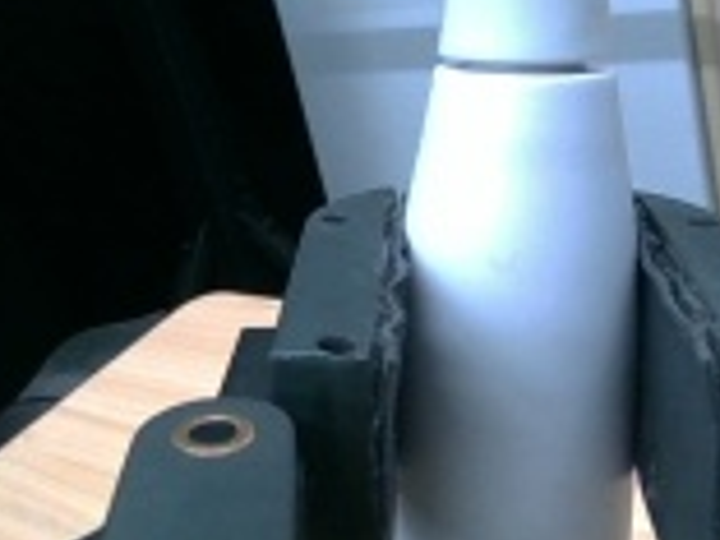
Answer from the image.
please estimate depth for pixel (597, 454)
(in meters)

That's 0.095m.

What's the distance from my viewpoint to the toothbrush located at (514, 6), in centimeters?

Depth: 8.8cm.

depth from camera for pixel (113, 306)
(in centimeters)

159.7cm or so.

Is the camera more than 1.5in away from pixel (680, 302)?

Yes.

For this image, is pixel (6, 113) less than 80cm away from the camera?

No.

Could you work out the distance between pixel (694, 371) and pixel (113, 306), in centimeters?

Somewhere around 157.2cm.

